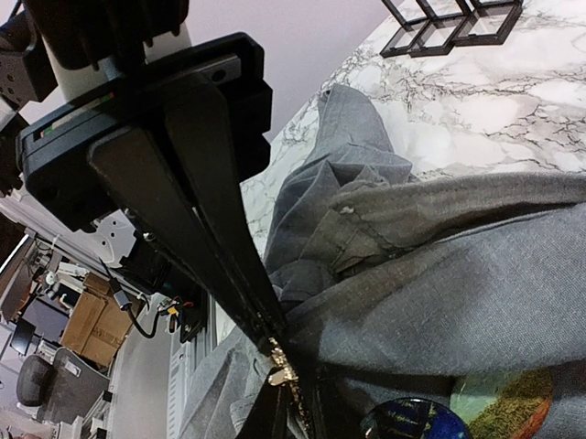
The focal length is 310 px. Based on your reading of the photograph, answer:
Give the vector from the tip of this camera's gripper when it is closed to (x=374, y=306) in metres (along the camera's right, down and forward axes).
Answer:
(0.024, -0.025, 0.001)

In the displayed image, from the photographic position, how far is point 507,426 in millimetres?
77

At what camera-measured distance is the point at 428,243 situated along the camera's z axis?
0.338 feet

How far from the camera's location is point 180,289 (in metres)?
0.47

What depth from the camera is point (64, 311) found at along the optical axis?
287.7cm

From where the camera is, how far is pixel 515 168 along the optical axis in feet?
0.56

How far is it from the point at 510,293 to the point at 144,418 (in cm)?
57.3

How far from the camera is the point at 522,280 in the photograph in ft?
0.21

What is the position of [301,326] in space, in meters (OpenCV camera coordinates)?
(0.002, 0.037, 0.101)

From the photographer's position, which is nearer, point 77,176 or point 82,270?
point 77,176

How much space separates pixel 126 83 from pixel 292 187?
0.17m

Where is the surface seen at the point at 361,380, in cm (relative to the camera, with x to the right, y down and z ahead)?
(2.4, 5.9, 10.2)

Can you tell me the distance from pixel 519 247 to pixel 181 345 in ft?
1.59

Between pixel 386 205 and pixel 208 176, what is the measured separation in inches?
2.29

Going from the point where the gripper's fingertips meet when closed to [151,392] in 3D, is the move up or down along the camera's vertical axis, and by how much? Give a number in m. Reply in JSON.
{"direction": "down", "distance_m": 0.250}

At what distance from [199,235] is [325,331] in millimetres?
51

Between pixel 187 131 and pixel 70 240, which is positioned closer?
pixel 187 131

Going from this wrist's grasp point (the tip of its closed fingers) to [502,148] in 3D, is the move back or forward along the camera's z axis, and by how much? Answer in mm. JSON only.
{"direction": "forward", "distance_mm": 93}

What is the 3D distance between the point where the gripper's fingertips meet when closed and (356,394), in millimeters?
27

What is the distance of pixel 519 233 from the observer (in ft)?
0.23

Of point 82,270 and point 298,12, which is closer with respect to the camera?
point 298,12

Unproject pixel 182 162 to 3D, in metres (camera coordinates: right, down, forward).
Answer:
(-0.032, -0.016, 0.084)

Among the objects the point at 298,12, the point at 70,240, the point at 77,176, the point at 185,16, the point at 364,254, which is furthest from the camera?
the point at 70,240

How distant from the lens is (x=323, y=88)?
21.11 inches

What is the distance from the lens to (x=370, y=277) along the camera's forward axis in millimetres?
101

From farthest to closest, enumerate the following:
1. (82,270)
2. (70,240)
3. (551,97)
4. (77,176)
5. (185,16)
(82,270) > (70,240) > (551,97) > (77,176) > (185,16)

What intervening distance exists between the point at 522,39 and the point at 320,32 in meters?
0.41
